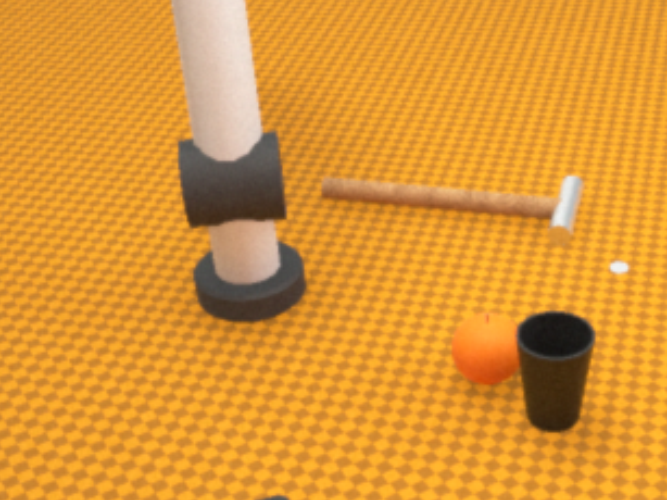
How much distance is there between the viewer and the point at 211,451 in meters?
1.095

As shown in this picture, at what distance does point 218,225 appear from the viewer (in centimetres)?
121.8

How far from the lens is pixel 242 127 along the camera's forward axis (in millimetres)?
1178

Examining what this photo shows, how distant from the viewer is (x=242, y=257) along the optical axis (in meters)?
1.234

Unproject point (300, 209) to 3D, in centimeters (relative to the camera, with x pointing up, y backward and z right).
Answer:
(4.6, -143.3, -3.7)

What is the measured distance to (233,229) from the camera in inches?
47.90

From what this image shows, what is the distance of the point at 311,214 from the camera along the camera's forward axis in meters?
1.423

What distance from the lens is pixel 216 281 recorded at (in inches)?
49.62

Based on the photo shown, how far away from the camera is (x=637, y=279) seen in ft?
4.128
